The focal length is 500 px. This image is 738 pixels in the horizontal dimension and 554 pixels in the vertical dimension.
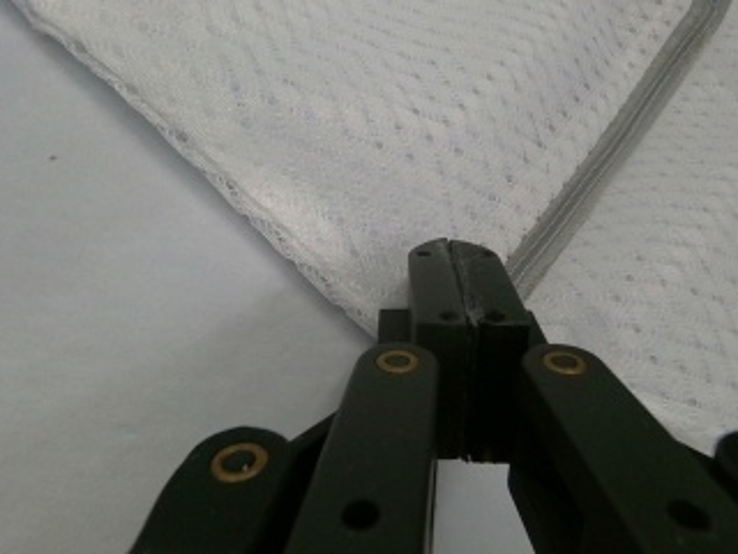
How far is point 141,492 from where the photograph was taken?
87 millimetres

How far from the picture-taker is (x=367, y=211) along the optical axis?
0.115m

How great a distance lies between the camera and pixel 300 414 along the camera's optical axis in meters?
0.099

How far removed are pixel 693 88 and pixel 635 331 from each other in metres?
0.108

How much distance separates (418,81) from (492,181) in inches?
1.28

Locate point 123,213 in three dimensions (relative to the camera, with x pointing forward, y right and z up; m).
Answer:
(0.099, -0.047, 0.012)

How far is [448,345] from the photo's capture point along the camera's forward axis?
0.250 ft

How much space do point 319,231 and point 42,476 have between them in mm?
64

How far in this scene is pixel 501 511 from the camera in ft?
0.348

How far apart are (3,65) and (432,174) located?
3.56 inches

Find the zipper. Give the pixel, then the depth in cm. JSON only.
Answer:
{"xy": [614, 148], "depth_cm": 14.4}

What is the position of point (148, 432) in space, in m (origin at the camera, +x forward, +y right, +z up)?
(0.090, -0.038, -0.027)

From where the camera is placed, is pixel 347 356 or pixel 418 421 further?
pixel 347 356

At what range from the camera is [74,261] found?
94mm

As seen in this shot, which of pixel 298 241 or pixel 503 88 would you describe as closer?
pixel 298 241

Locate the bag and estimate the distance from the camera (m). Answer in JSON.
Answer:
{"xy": [430, 139], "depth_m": 0.126}

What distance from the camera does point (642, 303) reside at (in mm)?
124

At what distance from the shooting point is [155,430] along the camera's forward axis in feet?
0.295

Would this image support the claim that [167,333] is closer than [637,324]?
Yes
